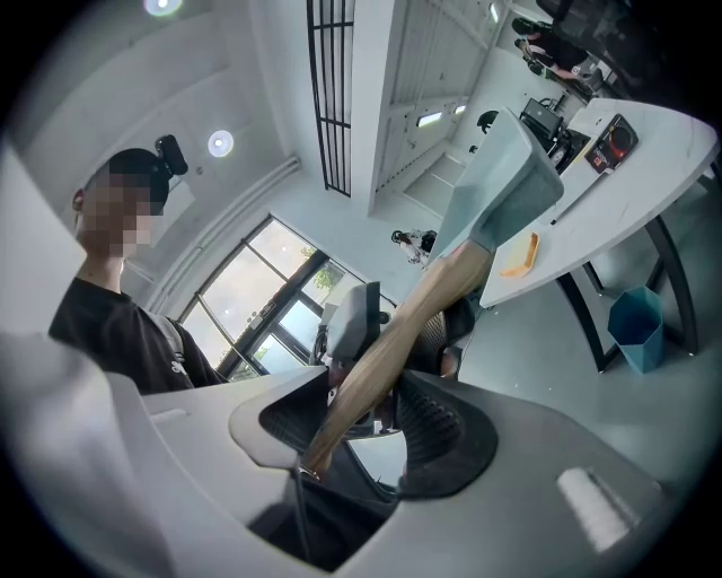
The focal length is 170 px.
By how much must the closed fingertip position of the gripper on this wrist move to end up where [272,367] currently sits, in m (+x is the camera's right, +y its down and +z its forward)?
(-1.631, 1.398, 2.566)

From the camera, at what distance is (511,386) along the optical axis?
0.886 m

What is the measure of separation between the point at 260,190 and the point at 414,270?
378.6 cm

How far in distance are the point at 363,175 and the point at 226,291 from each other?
3.531 metres

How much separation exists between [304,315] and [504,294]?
3.065 metres

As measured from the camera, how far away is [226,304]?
2.940 m

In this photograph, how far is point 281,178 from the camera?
3.461 metres

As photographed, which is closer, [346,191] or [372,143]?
[372,143]

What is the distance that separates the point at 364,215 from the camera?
3404mm

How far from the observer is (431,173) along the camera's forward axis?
13.904 ft

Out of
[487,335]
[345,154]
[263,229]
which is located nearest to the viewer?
[487,335]

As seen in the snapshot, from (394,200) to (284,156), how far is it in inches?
112.92

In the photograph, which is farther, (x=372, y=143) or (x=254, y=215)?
(x=254, y=215)

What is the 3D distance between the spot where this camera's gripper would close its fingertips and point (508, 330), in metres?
1.767

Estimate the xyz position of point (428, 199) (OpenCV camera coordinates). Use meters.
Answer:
(1.600, -2.179, 3.855)

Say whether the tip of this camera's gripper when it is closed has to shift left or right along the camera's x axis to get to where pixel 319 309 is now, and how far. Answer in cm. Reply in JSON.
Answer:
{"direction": "left", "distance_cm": 80.3}

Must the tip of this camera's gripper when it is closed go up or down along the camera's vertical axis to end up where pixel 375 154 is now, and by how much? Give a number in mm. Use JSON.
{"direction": "up", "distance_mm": 1989}

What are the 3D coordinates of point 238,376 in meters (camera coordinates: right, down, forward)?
(-2.434, 1.750, 2.647)

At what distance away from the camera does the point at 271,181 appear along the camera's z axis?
3.297 meters

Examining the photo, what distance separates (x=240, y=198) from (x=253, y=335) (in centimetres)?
285.7

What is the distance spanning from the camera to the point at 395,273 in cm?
310.7

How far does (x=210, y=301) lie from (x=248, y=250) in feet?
4.646

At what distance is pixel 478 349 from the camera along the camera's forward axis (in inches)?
57.85

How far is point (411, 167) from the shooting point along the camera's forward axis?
4.057 meters

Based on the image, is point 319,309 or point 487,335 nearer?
point 487,335

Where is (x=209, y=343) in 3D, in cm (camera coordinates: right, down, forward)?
(-313.9, 116.6, 266.3)

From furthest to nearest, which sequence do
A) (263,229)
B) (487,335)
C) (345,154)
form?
(263,229), (345,154), (487,335)
